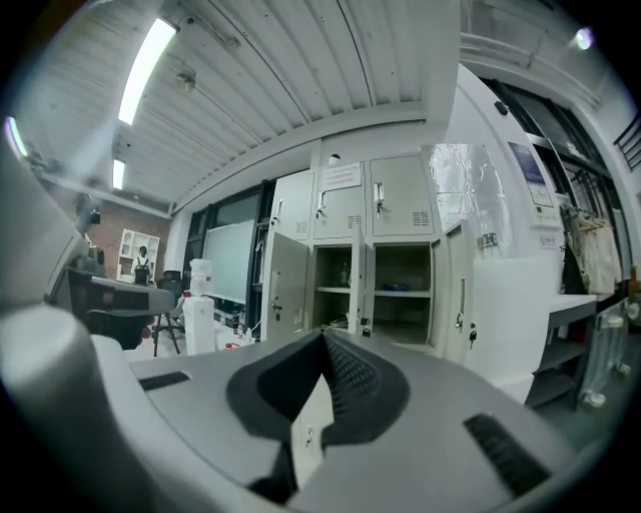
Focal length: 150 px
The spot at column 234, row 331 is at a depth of 1.71 metres.
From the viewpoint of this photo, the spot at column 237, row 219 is 2.41 metres away.
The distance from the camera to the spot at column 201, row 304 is 1.49 metres.
